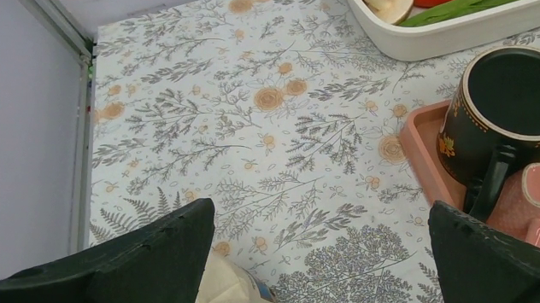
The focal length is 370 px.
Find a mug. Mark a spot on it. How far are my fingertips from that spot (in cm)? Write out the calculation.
Where the fingertips would meet: at (318, 208), depth ≈ 14.9 cm
Mug: at (517, 107), depth ≈ 31.0 cm
Forward = object depth - fingertip depth = 31.0 - 14.9 = 16.1 cm
Right of the fingertips ≈ 16.7 cm
Down from the fingertips ≈ -6.5 cm
Straight-line distance = √(forward² + right² + down²) = √(16.1² + 16.7² + (-6.5)²) = 24.1 cm
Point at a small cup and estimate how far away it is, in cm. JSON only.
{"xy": [539, 194], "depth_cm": 29.4}
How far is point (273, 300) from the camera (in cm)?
34.5
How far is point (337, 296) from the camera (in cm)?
37.2
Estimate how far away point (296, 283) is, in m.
0.381
